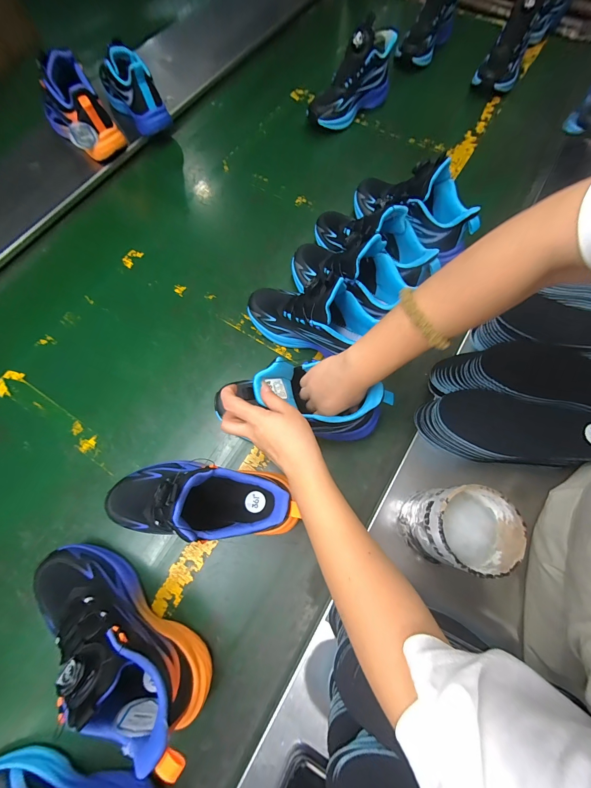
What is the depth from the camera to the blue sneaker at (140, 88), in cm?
64.2
